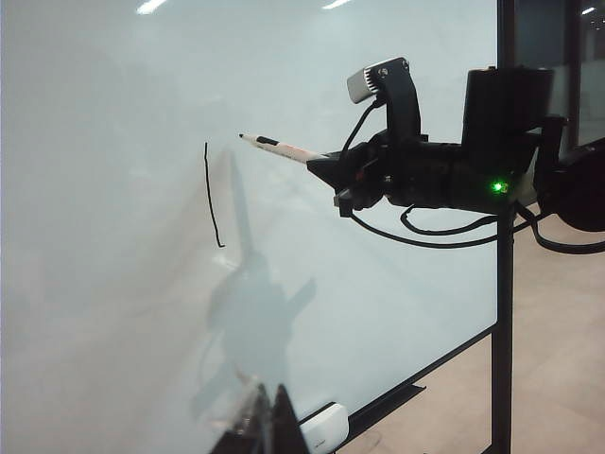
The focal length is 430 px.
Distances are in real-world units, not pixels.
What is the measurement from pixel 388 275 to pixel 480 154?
41.4 cm

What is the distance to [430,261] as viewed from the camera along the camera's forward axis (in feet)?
2.544

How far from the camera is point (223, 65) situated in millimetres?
499

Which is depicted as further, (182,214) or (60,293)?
(182,214)

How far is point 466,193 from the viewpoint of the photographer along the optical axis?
343mm

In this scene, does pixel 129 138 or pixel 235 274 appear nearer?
pixel 129 138

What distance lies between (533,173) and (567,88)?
4.114 metres

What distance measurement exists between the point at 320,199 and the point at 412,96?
0.258 meters

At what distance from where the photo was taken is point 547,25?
343.2 centimetres

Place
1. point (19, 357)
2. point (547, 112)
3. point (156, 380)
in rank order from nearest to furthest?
point (547, 112)
point (19, 357)
point (156, 380)

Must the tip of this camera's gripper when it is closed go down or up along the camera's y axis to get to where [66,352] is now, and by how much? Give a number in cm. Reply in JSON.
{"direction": "down", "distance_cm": 9.3}

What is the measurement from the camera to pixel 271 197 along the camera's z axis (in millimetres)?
565

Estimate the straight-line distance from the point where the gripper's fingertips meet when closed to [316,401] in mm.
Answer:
618

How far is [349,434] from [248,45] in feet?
1.957

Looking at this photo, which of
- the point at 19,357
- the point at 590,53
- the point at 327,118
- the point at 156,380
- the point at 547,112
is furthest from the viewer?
the point at 590,53

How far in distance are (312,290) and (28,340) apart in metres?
0.348

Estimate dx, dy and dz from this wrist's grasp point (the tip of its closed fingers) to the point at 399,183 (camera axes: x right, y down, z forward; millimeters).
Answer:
(86, -77, 278)

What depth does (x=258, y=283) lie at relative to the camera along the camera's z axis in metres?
0.575

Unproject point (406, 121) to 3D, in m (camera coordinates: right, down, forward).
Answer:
(0.083, -0.093, 0.374)

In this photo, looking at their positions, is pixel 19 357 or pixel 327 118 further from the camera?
pixel 327 118

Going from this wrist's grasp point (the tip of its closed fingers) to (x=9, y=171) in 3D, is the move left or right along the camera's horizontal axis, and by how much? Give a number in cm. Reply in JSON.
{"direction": "left", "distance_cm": 27.2}

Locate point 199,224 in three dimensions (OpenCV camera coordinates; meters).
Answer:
(-0.133, -0.004, 0.515)

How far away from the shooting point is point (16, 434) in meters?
0.439

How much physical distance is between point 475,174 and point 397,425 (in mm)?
1499

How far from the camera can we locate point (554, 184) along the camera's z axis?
318mm

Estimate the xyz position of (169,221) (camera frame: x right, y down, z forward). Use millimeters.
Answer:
(-162, -7, 494)

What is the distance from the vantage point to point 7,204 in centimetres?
40.5
